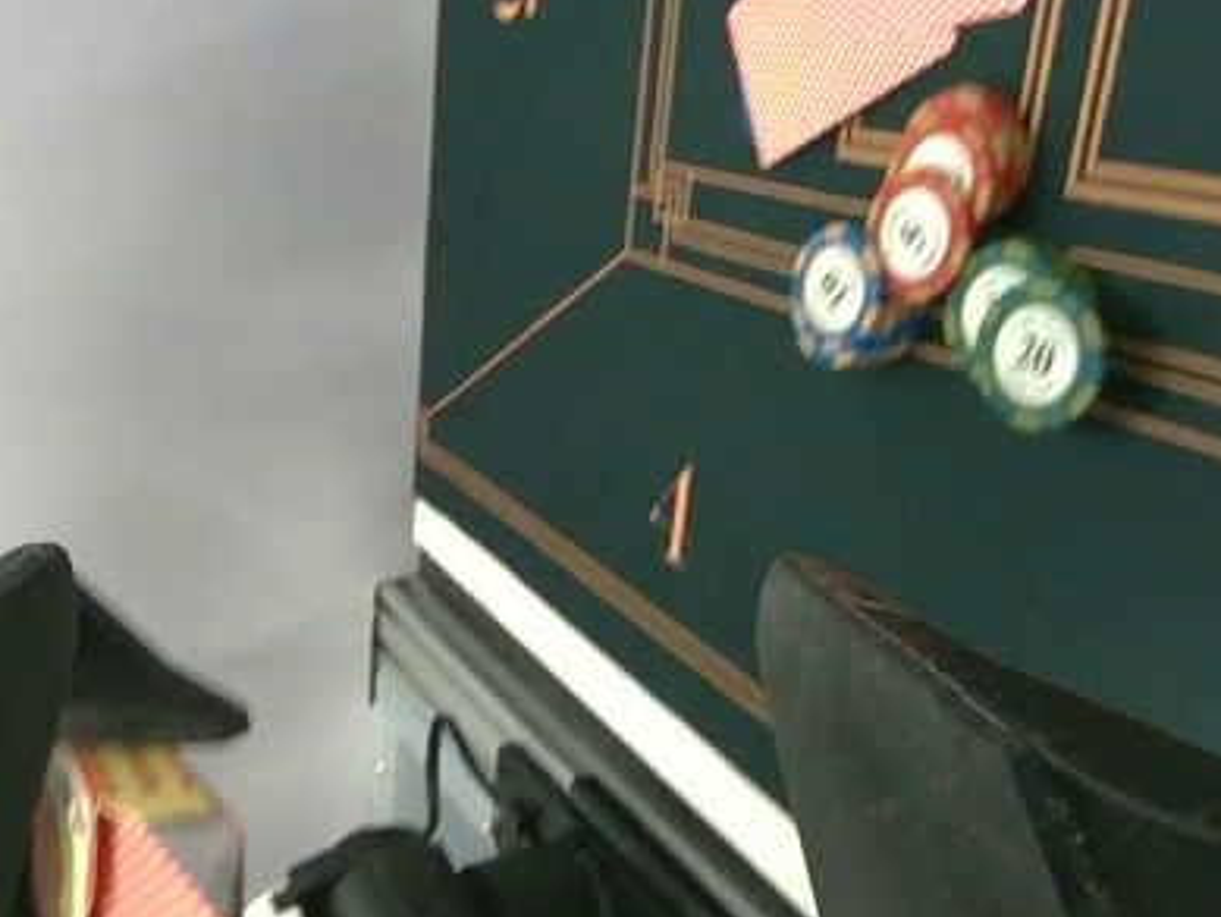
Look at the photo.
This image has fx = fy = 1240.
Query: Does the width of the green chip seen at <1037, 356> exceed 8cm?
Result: No.
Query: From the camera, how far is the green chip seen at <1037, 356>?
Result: 33.1cm.
